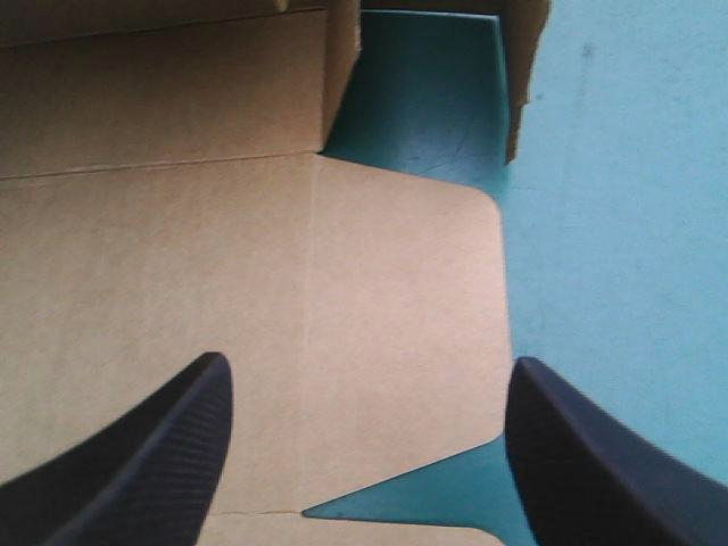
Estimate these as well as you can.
### How much distance separates the camera from the surface at (120, 519)? A rough figure will do.
71 mm.

### 200 mm — is the surface at (61, 106) closer than that to the camera?
No.

### In this picture, how far from the camera is the surface at (437, 276)? A rough figure will do.
279 mm.

### which is deeper the surface at (305, 130) or the surface at (701, 455)
The surface at (305, 130).

### Distance of the surface at (534, 505) from the lens? A rough figure will do.
105 mm.

### How far is the surface at (369, 495) from me, looking through this camera? A rough figure will do.
252 mm.

### Find the real distance, not the image one, between the surface at (120, 519) and the surface at (437, 276). A rough figure will do.
220 mm.

